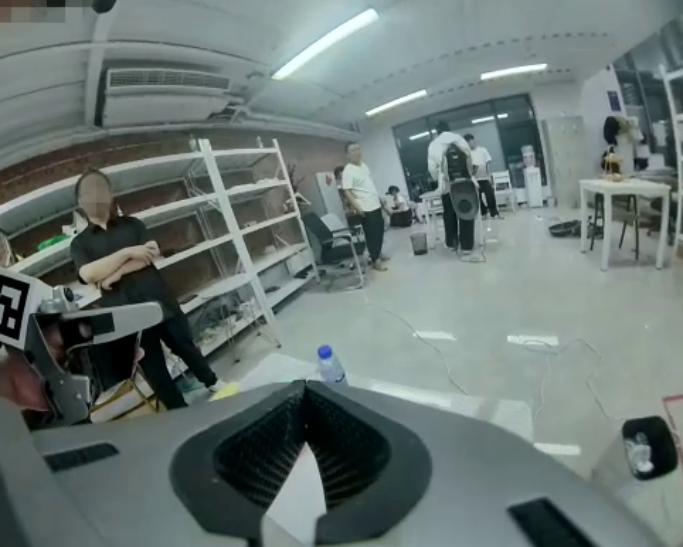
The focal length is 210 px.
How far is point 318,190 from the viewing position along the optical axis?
10.662 ft

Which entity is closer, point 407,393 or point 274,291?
point 407,393

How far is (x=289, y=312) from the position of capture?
2360 millimetres

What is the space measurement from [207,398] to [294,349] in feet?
2.60

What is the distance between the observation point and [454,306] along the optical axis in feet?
5.47

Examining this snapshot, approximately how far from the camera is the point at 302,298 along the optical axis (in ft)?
8.73

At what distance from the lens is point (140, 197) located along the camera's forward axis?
5.134 ft

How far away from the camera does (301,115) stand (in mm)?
3707

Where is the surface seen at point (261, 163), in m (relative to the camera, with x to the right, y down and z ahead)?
(-1.198, -1.723, 2.967)

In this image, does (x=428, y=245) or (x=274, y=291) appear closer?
(x=274, y=291)

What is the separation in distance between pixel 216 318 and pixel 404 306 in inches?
73.80

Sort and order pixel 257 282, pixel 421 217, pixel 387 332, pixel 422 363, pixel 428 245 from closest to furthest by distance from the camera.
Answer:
1. pixel 422 363
2. pixel 387 332
3. pixel 257 282
4. pixel 428 245
5. pixel 421 217

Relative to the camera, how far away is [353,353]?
1.47 meters

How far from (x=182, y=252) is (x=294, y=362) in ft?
4.53

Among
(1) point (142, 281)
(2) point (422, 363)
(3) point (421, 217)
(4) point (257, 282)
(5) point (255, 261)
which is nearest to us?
(1) point (142, 281)

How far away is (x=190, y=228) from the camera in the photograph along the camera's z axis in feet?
6.73

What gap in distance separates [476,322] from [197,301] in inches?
87.39

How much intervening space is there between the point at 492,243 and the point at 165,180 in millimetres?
4094

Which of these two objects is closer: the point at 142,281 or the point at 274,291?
the point at 142,281

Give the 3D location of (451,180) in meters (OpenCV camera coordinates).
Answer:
(1.258, -1.038, 2.246)

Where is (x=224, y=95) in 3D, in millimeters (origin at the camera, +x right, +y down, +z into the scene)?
(-1273, -2096, 1840)

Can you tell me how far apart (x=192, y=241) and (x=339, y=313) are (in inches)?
72.42

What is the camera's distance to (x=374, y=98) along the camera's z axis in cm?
359.4
